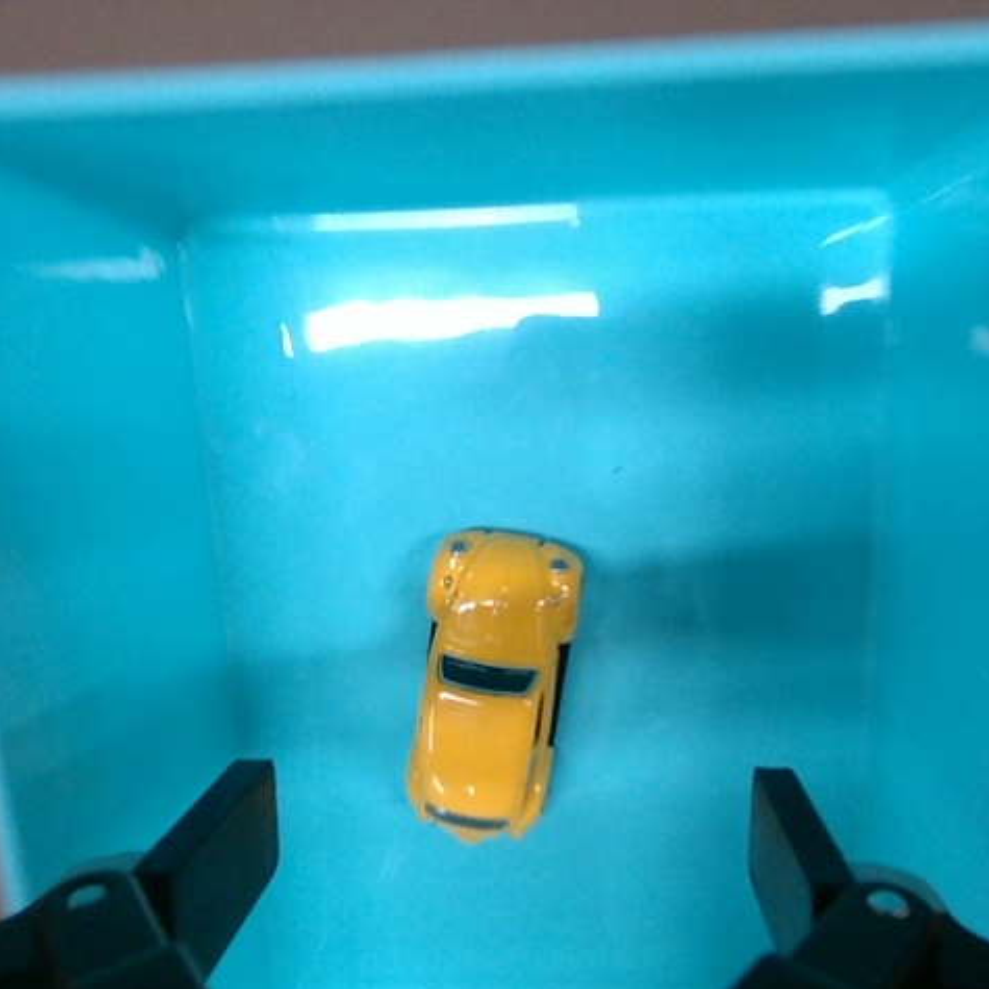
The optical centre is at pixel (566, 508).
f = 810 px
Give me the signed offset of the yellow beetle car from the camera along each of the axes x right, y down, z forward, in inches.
-0.8, 1.0, 9.8
